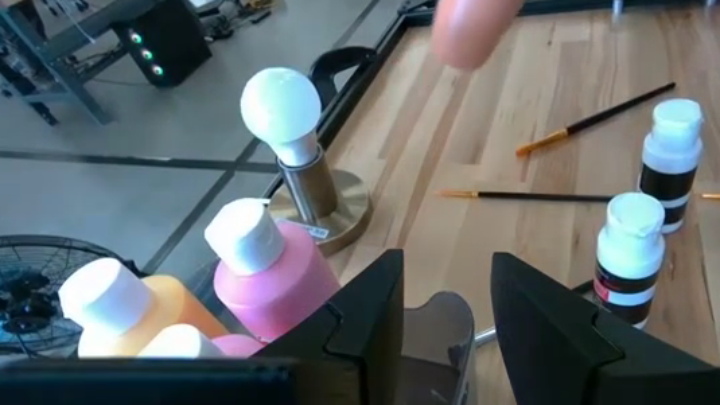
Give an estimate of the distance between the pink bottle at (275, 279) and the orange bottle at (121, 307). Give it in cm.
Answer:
approx. 6.4 centimeters
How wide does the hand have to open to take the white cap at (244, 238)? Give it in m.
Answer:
approx. 0.027 meters
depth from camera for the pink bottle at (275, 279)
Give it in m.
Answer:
approx. 0.196 meters
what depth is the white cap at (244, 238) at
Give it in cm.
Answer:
approx. 18.2 centimeters
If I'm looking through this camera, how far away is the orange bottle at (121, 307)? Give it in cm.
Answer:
approx. 18.4 centimeters
